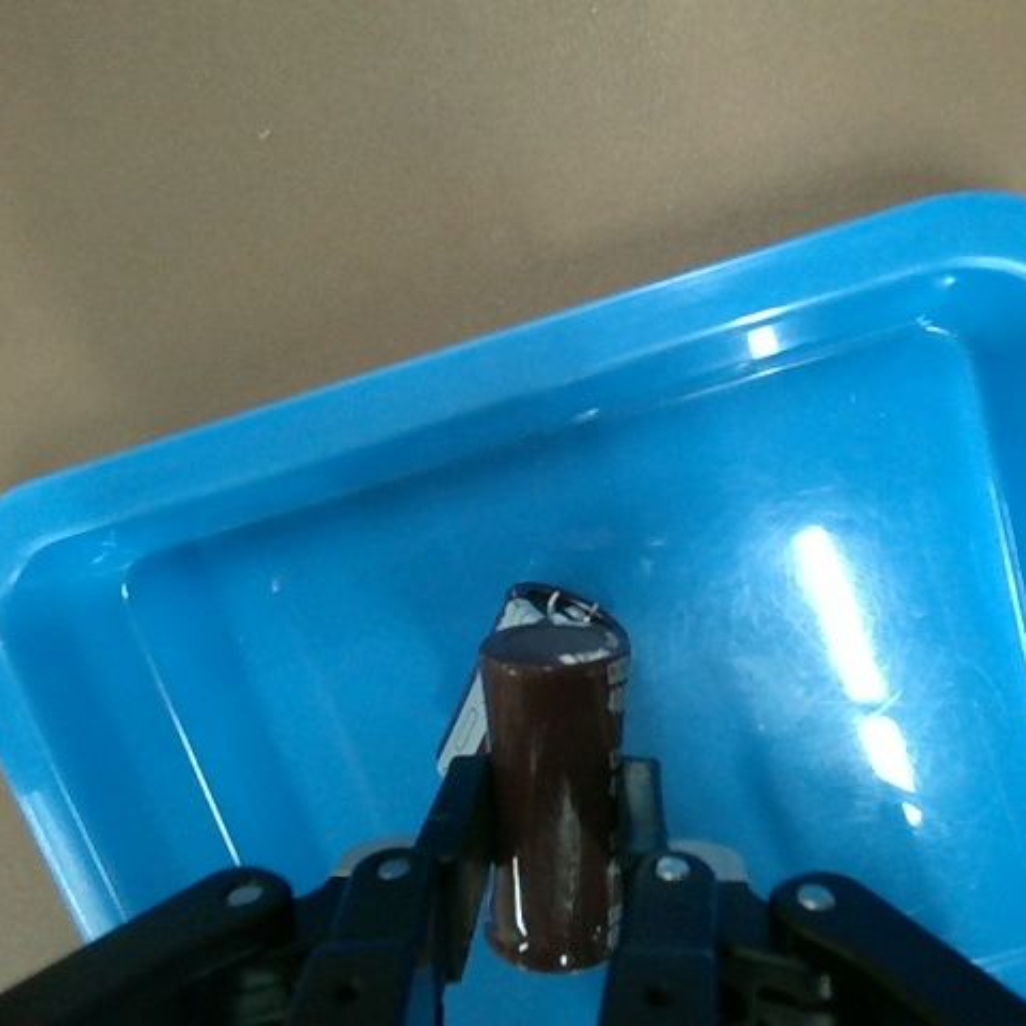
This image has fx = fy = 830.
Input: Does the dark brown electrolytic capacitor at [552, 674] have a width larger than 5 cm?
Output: No
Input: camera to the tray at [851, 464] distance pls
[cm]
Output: I'd estimate 19 cm.
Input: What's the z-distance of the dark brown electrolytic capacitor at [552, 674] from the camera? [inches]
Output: It's about 6 in away.
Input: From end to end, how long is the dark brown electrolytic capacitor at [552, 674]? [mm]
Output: Estimated 63 mm.
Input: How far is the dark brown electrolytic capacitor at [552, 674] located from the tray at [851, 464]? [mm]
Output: About 92 mm apart.
